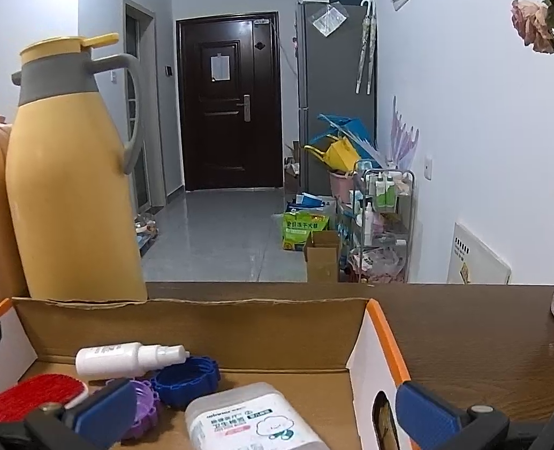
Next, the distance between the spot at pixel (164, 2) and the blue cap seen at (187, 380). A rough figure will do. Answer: 15 ft
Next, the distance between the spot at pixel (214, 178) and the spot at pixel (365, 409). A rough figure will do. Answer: 15 ft
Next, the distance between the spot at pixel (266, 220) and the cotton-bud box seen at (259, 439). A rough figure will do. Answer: 11 ft
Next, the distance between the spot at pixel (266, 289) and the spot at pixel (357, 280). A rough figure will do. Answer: 5 ft
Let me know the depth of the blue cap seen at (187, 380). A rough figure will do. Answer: 1 ft
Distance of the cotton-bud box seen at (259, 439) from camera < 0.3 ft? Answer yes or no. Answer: no
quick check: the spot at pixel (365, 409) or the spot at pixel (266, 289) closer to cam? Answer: the spot at pixel (365, 409)
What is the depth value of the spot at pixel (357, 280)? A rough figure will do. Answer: 7 ft
